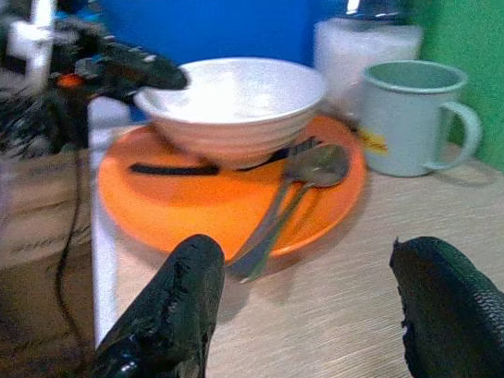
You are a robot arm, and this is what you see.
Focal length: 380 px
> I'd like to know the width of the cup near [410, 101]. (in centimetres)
About 9.3 centimetres.
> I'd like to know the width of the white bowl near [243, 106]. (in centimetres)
About 12.8 centimetres.
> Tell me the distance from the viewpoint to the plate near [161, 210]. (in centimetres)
About 28.4 centimetres.
